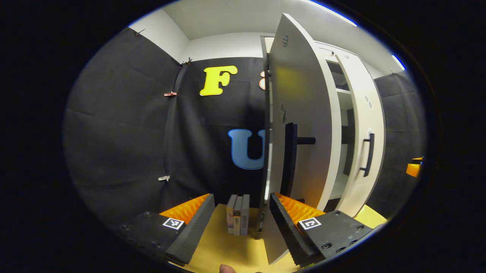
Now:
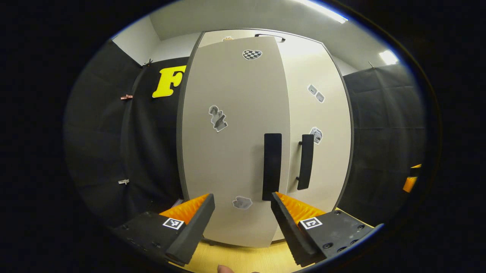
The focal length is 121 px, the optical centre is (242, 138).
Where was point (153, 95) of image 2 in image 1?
[201, 93]
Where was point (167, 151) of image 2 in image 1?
[217, 148]
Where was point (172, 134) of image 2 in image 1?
[223, 132]
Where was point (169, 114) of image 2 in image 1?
[220, 112]
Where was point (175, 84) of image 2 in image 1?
[224, 83]
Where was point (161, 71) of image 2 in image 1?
[205, 70]
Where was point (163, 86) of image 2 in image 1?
[210, 85]
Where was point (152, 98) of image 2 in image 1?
[199, 95]
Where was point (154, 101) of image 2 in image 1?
[203, 99]
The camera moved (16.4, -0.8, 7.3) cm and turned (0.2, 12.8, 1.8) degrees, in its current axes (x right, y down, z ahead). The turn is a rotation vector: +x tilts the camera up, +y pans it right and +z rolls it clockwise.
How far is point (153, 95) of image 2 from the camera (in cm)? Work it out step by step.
In image 1: (201, 93)
Lens distortion: too large to triangulate
Depth by eye ≈ 70.9 cm
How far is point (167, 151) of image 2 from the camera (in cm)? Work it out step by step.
In image 1: (217, 148)
Lens distortion: too large to triangulate
Depth by eye ≈ 75.1 cm
